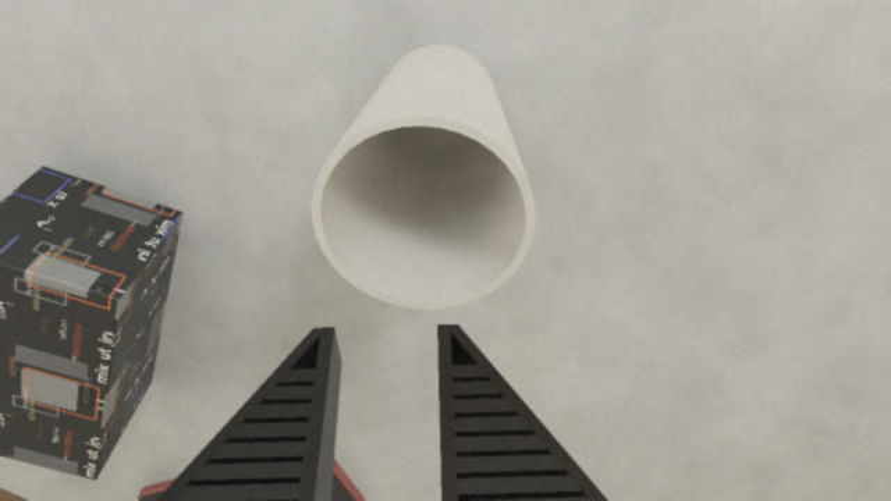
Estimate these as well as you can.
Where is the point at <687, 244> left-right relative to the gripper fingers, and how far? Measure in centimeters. right 13.9
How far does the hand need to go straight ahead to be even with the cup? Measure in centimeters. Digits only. 13.4
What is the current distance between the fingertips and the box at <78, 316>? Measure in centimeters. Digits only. 20.8
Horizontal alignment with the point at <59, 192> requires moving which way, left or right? left
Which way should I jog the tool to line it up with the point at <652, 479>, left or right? right
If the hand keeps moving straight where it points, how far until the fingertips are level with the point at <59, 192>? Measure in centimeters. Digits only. 16.1
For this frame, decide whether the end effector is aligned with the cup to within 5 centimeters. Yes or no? No
